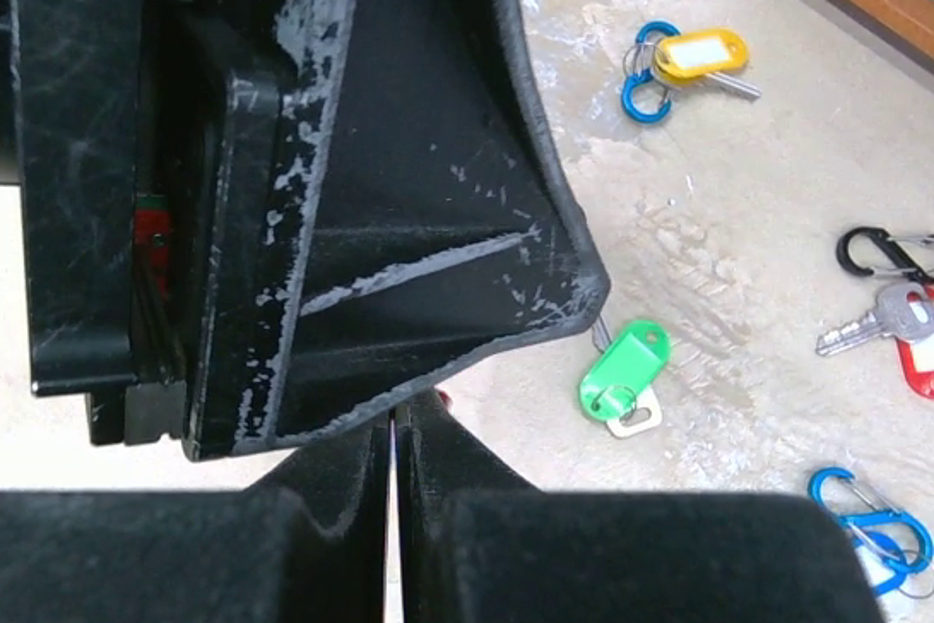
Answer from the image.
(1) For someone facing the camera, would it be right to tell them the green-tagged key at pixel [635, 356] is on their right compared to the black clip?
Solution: yes
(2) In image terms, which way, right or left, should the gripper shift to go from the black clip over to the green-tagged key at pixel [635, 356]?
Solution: left
